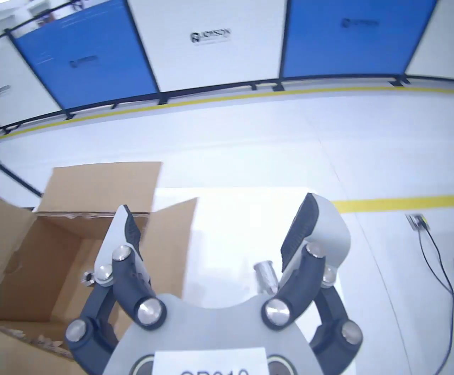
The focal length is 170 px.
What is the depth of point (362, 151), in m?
1.355
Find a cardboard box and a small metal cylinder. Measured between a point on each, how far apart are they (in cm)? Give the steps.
Cardboard box: pixel (48, 246), depth: about 38.7 cm
Small metal cylinder: pixel (265, 275), depth: about 37.0 cm
Gap across the image: about 51.2 cm
Depth gap = 38.7 - 37.0 = 1.7 cm
Straight-line distance = sqrt(gap across the image^2 + depth gap^2) = sqrt(51.2^2 + 1.7^2) = 51.2 cm
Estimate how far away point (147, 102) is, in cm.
230.7
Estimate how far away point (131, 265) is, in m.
0.075
